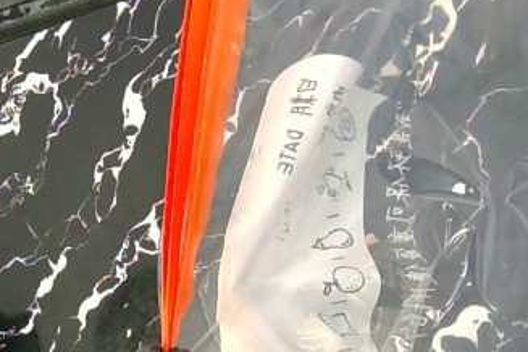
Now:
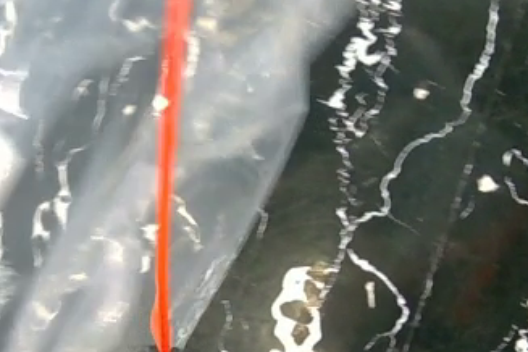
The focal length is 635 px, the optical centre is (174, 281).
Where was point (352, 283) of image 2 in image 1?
out of view
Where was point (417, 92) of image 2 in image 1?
out of view
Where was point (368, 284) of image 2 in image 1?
out of view
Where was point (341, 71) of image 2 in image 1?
out of view
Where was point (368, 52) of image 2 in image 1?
out of view
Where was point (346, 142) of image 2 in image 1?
out of view
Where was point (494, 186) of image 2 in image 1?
out of view
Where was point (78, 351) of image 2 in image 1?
hidden
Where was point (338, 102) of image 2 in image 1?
out of view
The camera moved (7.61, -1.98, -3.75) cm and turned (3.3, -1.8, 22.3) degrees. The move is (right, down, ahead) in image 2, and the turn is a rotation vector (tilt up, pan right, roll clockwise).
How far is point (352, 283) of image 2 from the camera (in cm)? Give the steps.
In image 1: out of view, so can't triangulate
Depth ≈ 28.3 cm
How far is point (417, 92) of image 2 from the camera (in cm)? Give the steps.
In image 1: out of view, so can't triangulate
Depth ≈ 27.1 cm
